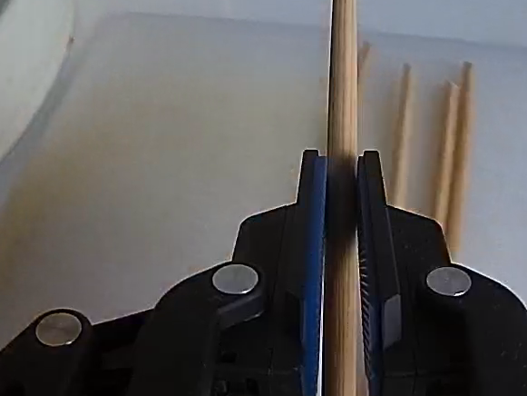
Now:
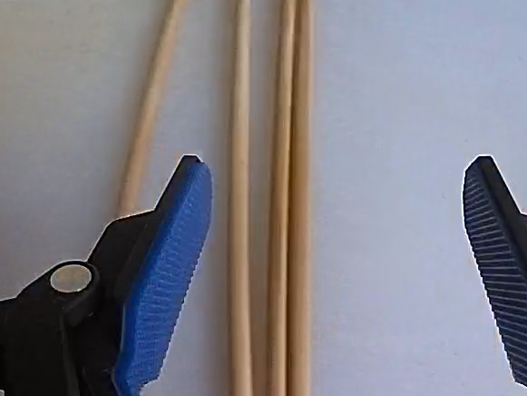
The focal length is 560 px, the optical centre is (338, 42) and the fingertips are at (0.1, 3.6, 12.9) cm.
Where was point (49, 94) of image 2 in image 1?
[195, 215]
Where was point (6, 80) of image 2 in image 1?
[150, 190]
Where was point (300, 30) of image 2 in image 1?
[454, 195]
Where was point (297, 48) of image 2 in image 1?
[449, 213]
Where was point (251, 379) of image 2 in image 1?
out of view
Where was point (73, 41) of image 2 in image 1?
[217, 165]
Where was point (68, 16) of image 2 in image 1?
[220, 137]
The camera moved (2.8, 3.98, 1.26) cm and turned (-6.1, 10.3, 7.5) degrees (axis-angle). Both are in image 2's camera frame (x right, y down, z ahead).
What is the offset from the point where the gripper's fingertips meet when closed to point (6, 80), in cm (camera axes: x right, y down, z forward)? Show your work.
Match in image 1: (150, 190)
Lens distortion: too large to triangulate
Depth ≈ 22.3 cm
Right of the camera ≈ -15.1 cm
Down from the camera ≈ 1.7 cm
From the fingertips = (right, down, depth) − fingertips = (-15.1, 1.7, 22.3) − (0.1, 3.6, 12.9) = (-15.2, -1.9, 9.4) cm
If I closed now, would that point be between the fingertips? no
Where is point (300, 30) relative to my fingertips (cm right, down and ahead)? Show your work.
Match in image 1: (454, 195)
Lens distortion: small
Without the rotation = (454, 195) rotated by (6.1, -10.3, -7.5) degrees = (365, 121)
Parallax in y = 121 − 30 = 91 px
Pixels from centre = 121 − 42 = 79 px
Depth = (focal length × move down − pixels from centre × move ahead) ÷ parallax = (560 × 3.98 − 79 × 1.26) ÷ 91 = (2228.8 − 99.54) ÷ 91 = 2129.26 ÷ 91 = 23.4 cm
Right of the camera = (x − centre x) × depth ÷ focal length = (300 − 338) × 23.4 ÷ 560 = -1.6 cm
Down from the camera = (y − centre y) × depth ÷ focal length = (30 − 42) × 23.4 ÷ 560 = -0.5 cm
From the fingertips = (right, down, depth) − fingertips = (-1.6, -0.5, 23.4) − (0.1, 3.6, 12.9) = (-1.7, -4.1, 10.5) cm
If I closed now, would that point be between the fingertips? no
